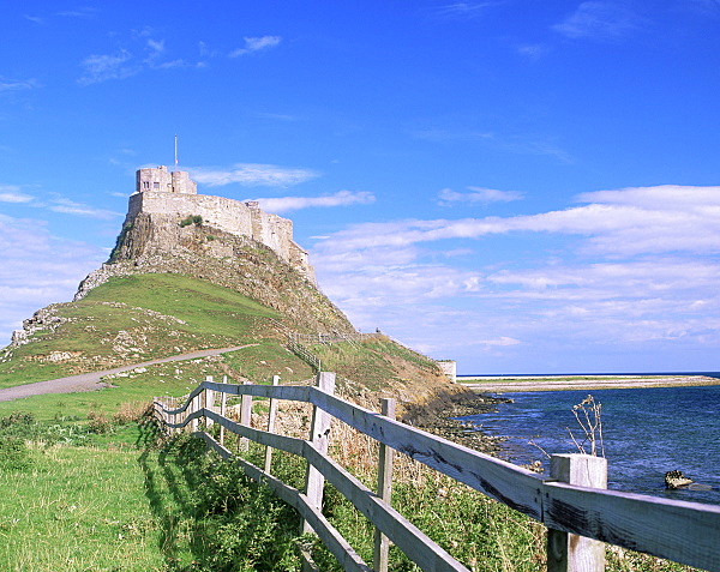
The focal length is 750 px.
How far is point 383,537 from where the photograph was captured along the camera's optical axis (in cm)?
431

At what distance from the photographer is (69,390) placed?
2943 centimetres

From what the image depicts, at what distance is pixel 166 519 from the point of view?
8.03 metres

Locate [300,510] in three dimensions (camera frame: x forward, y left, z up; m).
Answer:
(6.23, 0.51, -1.93)

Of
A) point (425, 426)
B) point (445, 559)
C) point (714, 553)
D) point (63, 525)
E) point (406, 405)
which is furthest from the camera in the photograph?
point (406, 405)

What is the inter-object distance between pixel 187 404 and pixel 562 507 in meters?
14.9

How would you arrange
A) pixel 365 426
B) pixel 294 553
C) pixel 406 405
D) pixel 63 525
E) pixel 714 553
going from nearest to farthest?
pixel 714 553
pixel 365 426
pixel 294 553
pixel 63 525
pixel 406 405

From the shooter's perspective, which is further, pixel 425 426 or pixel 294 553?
pixel 425 426

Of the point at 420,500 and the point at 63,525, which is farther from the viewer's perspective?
the point at 63,525

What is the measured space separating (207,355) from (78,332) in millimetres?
7606

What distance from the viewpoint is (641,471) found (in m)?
25.7

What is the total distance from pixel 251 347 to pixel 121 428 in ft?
107

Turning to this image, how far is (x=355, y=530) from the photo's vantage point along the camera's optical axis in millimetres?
5997

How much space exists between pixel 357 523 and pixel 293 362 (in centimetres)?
4557

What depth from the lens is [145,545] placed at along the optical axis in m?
7.03

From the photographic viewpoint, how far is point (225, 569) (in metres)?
6.16

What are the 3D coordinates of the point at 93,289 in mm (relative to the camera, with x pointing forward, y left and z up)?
(65452, 23750, -416)

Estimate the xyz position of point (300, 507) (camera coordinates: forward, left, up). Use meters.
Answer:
(6.21, 0.51, -1.90)

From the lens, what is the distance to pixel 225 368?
3937cm

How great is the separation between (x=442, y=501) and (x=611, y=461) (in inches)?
930

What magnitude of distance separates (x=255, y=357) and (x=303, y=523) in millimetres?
41876

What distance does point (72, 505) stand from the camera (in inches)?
348
